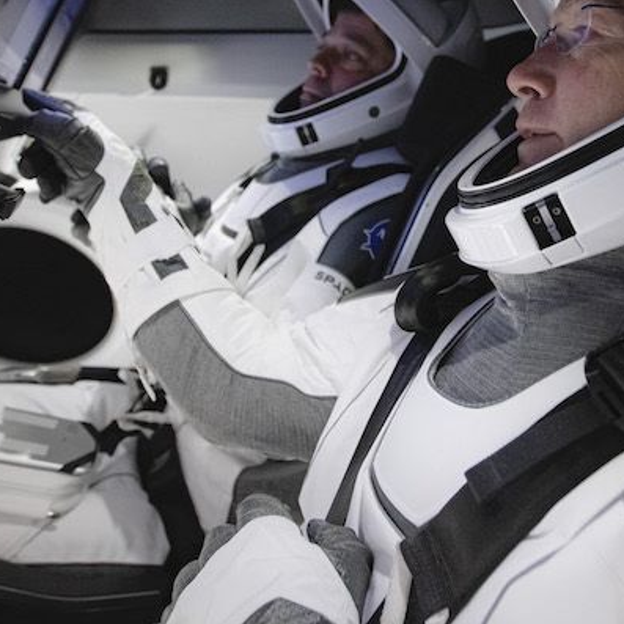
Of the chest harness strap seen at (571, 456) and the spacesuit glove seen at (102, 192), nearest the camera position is the chest harness strap.
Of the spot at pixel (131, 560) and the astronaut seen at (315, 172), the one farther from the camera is the astronaut seen at (315, 172).
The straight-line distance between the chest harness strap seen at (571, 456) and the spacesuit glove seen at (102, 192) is 25.1 in.
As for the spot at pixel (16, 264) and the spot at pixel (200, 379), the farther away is the spot at pixel (16, 264).
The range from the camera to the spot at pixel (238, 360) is 32.6 in.
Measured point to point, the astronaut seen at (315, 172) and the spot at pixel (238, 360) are 16.2 in apart.
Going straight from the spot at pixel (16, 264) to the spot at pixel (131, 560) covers 30.9 in.
